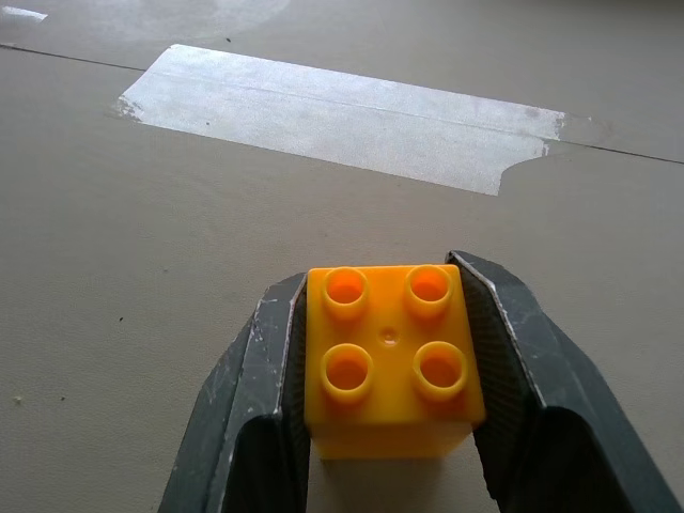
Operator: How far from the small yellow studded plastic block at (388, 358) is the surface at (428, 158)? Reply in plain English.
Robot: Roughly 11.3 centimetres in a straight line.
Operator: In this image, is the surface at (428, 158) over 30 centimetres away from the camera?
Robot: Nope.
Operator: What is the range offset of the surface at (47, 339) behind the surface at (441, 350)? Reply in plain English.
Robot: 3.9 centimetres, approximately.
